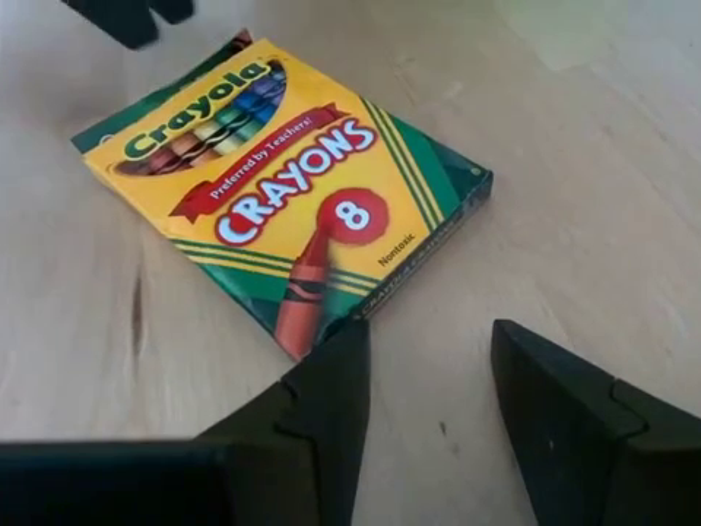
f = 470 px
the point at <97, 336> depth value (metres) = 0.12
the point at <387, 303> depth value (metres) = 0.11
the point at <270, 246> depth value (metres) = 0.11
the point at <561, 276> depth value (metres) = 0.11
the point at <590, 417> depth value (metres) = 0.06
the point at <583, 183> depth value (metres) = 0.12
